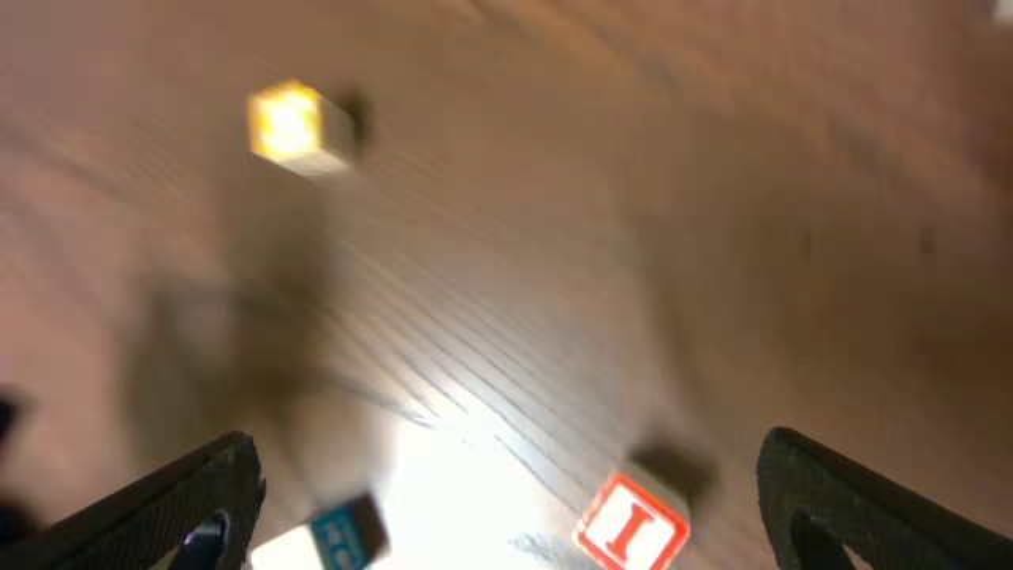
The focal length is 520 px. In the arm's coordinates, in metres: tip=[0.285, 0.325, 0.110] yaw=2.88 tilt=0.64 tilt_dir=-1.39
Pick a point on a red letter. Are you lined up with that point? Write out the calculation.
Red letter: at (641, 516)
Where the gripper would land if lowered vertically: (594, 410)
Gap right in the picture ≈ 0.020 m
Gap up in the picture ≈ -0.032 m
Picture right, in the arm's axes = (cos(yaw), sin(yaw)) = (cos(2.88), sin(2.88)) = (-0.966, 0.259)
Picture up, in the arm's axes = (-sin(yaw), cos(yaw)) = (-0.259, -0.966)
Move = gap right × picture right + gap up × picture up = 0.020 × (-0.966, 0.259) + (-0.032) × (-0.259, -0.966) = (-0.011, 0.036) m
New position = tip + move = (0.285, 0.325) + (-0.011, 0.036) = (0.274, 0.361) m
Distance to move = √((-0.011)² + 0.036²) = 0.038 m
Lined up (within 0.02 m)? 0.038 ≥ 0.02, so no
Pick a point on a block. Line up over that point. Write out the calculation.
Block: at (301, 127)
Where the gripper would land if lowered vertically: (594, 410)
Gap right in the picture ≈ -0.123 m
Gap up in the picture ≈ 0.123 m
Picture right, in the arm's axes = (cos(yaw), sin(yaw)) = (cos(2.88), sin(2.88)) = (-0.966, 0.259)
Picture up, in the arm's axes = (-sin(yaw), cos(yaw)) = (-0.259, -0.966)
Move = gap right × picture right + gap up × picture up = -0.123 × (-0.966, 0.259) + 0.123 × (-0.259, -0.966) = (0.087, -0.151) m
New position = tip + move = (0.285, 0.325) + (0.087, -0.151) = (0.372, 0.174) m
Distance to move = √(0.087² + (-0.151)²) = 0.174 m
Lined up before moving (within 0.02 m)? 0.174 ≥ 0.02, so no
